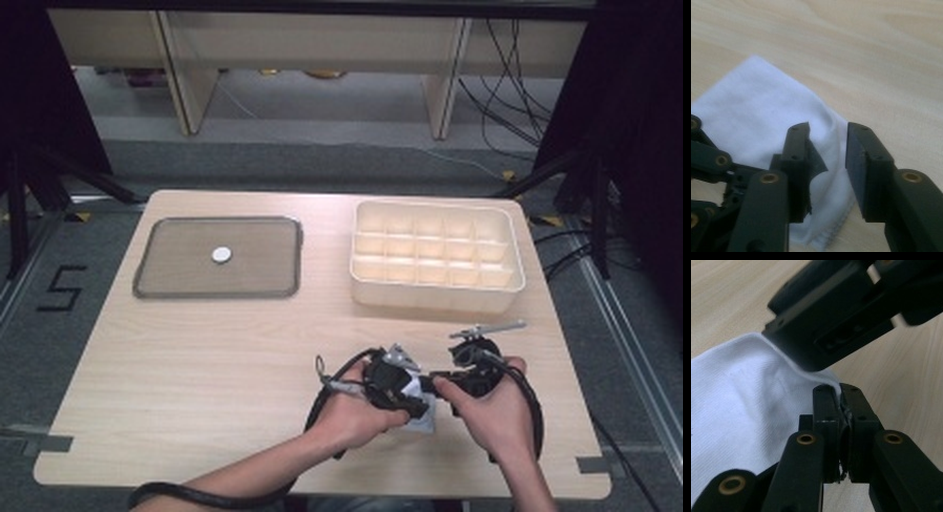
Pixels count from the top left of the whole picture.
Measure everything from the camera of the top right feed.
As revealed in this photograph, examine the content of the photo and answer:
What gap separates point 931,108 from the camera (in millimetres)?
154

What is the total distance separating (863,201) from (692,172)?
2.96 inches

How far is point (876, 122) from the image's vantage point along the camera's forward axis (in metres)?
0.16

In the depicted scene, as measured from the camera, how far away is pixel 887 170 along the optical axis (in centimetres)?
6.9

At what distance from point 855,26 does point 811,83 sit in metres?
0.06

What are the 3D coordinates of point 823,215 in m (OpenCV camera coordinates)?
(0.004, 0.054, 0.138)

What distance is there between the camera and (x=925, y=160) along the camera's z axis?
0.15 meters

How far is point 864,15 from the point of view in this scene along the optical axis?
0.19 meters

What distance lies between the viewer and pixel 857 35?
18.8cm

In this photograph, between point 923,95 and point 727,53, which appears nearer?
point 923,95

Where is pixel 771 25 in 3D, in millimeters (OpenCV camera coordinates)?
(-45, -98, 221)

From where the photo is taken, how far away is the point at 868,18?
0.19 metres

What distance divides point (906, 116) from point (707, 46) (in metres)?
0.21

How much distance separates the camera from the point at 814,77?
189 mm

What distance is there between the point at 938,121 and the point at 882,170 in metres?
0.10

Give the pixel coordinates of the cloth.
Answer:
[762, 110]

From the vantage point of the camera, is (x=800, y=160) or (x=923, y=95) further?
(x=923, y=95)

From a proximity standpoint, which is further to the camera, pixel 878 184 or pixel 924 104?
pixel 924 104
